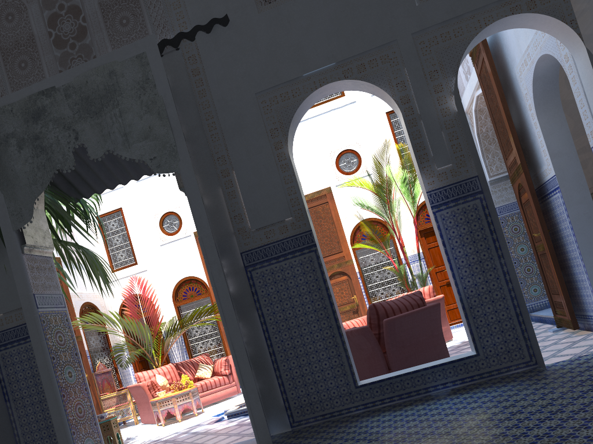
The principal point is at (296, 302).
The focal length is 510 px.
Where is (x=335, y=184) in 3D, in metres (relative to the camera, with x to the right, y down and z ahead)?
(0.58, -1.77, 7.59)

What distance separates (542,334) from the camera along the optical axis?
443 centimetres

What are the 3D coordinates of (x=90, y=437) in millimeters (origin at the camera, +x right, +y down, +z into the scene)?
(-1270, 840, 3128)

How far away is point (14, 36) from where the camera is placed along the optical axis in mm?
3333

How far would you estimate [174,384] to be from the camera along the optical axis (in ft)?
20.3

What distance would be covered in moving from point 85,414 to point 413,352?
2.21 meters

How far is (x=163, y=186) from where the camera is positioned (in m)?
8.09

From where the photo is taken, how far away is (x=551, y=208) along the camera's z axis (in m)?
3.90

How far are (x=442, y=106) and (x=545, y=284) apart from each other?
221 centimetres

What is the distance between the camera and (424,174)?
9.43 ft

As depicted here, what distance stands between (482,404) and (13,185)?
9.42 ft

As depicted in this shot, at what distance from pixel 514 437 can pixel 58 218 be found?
327cm

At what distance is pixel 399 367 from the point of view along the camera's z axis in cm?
350

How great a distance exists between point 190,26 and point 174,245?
5169 mm

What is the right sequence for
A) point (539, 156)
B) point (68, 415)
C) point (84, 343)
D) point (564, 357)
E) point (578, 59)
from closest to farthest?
1. point (578, 59)
2. point (68, 415)
3. point (564, 357)
4. point (539, 156)
5. point (84, 343)

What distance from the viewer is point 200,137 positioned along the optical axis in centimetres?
312

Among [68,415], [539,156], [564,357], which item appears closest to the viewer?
[68,415]

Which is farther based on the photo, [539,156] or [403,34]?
[539,156]

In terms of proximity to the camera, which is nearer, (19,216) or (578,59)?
(578,59)

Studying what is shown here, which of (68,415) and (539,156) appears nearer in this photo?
(68,415)

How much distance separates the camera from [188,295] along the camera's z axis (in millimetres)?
8046

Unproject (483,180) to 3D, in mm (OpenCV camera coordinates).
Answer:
(1008, -657, 2729)

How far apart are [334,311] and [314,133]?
211 inches
